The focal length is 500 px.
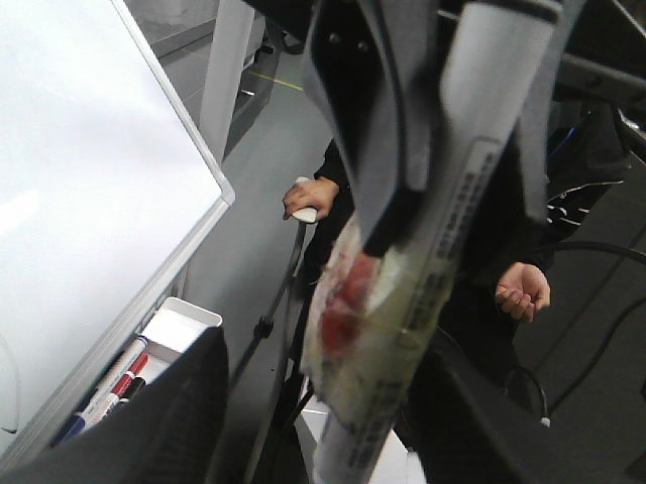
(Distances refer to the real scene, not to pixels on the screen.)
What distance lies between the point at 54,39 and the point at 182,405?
17.64 inches

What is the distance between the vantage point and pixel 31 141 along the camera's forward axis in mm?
378

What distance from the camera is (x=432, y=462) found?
98 mm

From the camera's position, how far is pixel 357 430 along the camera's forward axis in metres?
0.10

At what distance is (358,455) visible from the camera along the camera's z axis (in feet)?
0.33

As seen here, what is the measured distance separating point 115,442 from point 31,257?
33.7 cm

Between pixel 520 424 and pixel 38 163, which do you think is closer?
pixel 520 424

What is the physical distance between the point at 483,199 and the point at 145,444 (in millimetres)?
66

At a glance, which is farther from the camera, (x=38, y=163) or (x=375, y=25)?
(x=38, y=163)

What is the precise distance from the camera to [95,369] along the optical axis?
1.219ft

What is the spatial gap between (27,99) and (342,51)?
0.37 m

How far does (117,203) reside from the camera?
450 millimetres

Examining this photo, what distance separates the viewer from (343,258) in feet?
0.33

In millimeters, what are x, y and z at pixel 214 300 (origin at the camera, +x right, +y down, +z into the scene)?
(-334, 242, 1525)

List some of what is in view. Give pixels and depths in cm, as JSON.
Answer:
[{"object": "white tray", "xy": [183, 328], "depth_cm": 67.1}, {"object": "marker", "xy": [404, 334], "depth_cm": 8.9}]

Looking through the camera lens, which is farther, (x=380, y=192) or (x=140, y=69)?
(x=140, y=69)

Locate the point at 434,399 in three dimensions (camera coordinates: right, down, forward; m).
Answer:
(0.022, 0.035, 0.097)

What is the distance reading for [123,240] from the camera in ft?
1.46
